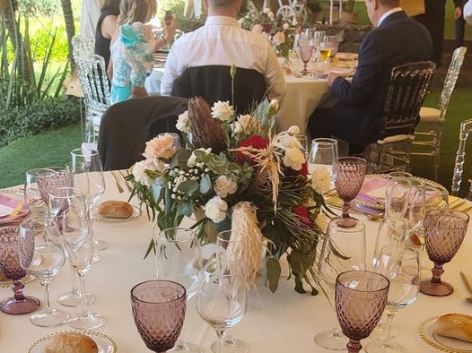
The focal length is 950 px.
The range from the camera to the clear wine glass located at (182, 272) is one hundred fifty-five centimetres.
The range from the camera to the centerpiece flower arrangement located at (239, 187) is one hundred sixty-six centimetres.
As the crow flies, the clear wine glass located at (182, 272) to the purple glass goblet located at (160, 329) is eighteen centimetres.
